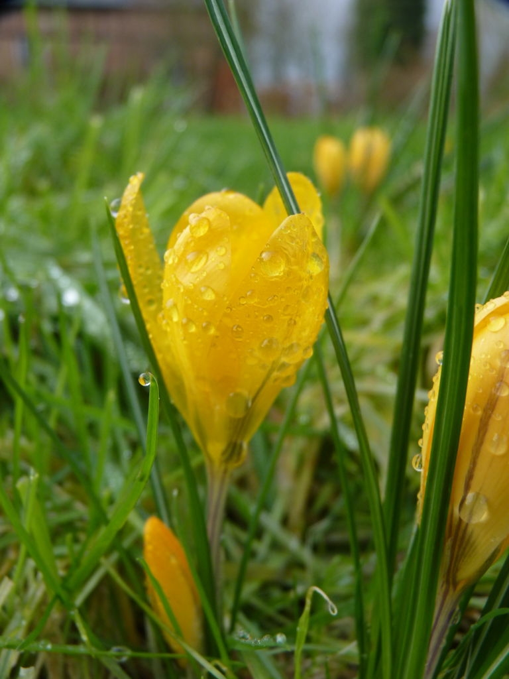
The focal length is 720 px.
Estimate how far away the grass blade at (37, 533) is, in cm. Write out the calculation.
Endpoints: (31, 469), (55, 581)
True span ≈ 2.3 cm
Span in pixels = √((55 − 31)² + (581 − 469)²) = 115 px
Depth = focal length × true span / span in pixels = 720 × 2.3 / 115 = 14.4 cm
